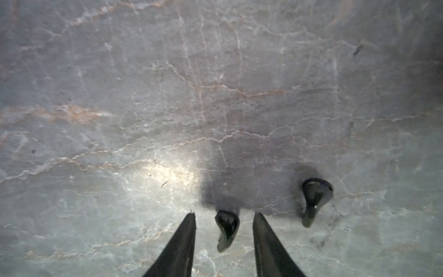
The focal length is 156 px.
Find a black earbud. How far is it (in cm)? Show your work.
Position in the image: (227, 228)
Opposite edges: (226, 210), (229, 247)
Span in pixels = √((229 - 226)² + (247 - 210)²) = 37 px
True span ≈ 2.4 cm
Depth = focal length × true span / span in pixels = 156 × 2.4 / 37 = 10.1 cm
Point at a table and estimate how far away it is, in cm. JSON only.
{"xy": [119, 95], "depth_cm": 9.4}
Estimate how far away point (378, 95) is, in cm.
8.3
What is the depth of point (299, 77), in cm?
8.4
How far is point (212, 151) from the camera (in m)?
0.098
